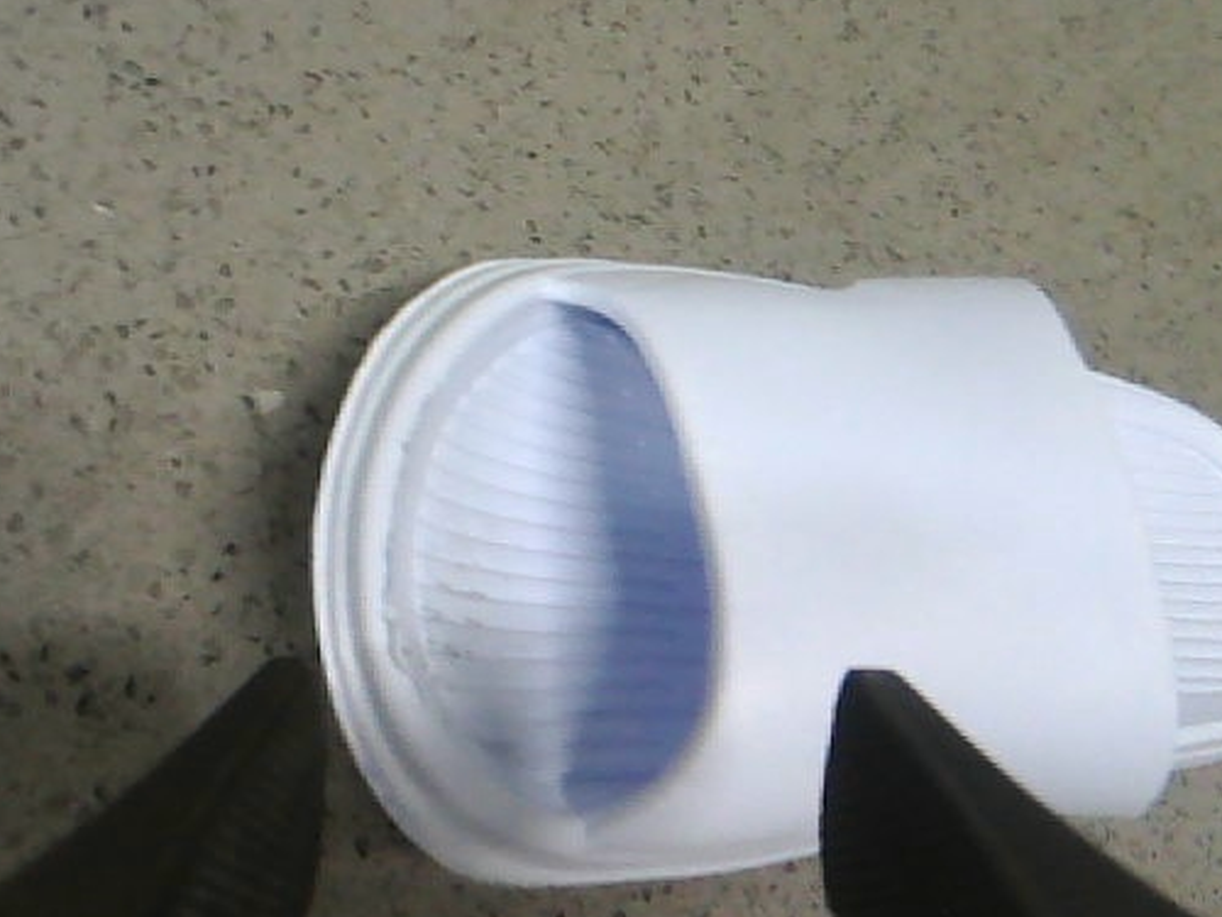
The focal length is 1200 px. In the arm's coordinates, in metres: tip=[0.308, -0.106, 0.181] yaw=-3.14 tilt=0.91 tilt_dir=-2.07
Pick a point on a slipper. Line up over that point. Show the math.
Slipper: pixel (631, 504)
Going straight down, the gripper lands at: (425, 777)
Gap right in the image ≈ 0.031 m
Gap up in the image ≈ 0.041 m
Image right, in the arm's axes = (cos(yaw), sin(yaw)) = (cos(-3.14), sin(-3.14)) = (-1.000, -0.002)
Image up, in the arm's axes = (-sin(yaw), cos(yaw)) = (0.002, -1.000)
Move = gap right · image right + gap up · image up = 0.031 · (-1.000, -0.002) + 0.041 · (0.002, -1.000) = (-0.031, -0.041) m
Goal = tip + move = (0.308, -0.106) + (-0.031, -0.041) = (0.277, -0.147) m
Length of the move = √((-0.031)² + (-0.041)²) = 0.051 m
Lined up already (within 0.02 m)? 0.051 ≥ 0.02, so no
